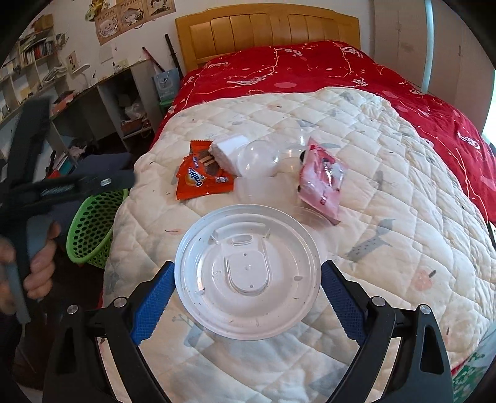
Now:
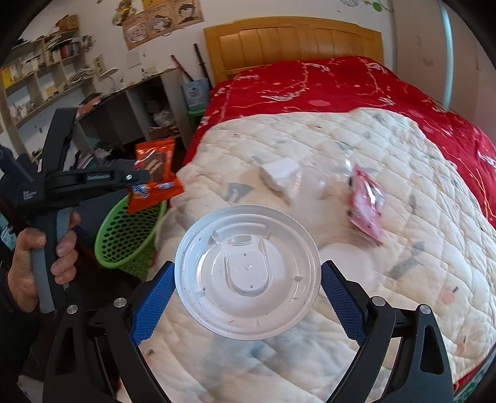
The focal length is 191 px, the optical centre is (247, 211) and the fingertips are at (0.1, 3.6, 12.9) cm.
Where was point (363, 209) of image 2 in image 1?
[315, 184]
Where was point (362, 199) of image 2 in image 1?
[315, 173]
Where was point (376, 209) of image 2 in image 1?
[333, 184]
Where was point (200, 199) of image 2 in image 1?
[148, 186]
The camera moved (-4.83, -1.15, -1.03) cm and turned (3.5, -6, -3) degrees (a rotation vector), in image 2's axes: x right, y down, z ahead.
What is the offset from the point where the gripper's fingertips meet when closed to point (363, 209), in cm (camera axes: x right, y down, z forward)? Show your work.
In image 1: (315, 184)
Lens distortion: too large to triangulate
Estimated depth: about 21.4 cm
Right of the camera: about 14.9 cm
Down from the camera: about -0.2 cm
From the fingertips = (right, down, depth) - fingertips = (14.9, -0.2, 21.4) - (0.1, 3.6, 12.9) = (14.8, -3.8, 8.5) cm
Would closing now pinch that exact spot? no
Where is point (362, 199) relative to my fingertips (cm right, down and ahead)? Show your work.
In image 1: (315, 173)
Lens distortion: too large to triangulate
Estimated depth: about 22.6 cm
Right of the camera: about 15.7 cm
Down from the camera: about -1.6 cm
From the fingertips = (right, down, depth) - fingertips = (15.7, -1.6, 22.6) - (0.1, 3.6, 12.9) = (15.6, -5.2, 9.7) cm
Would closing now pinch that exact spot? no
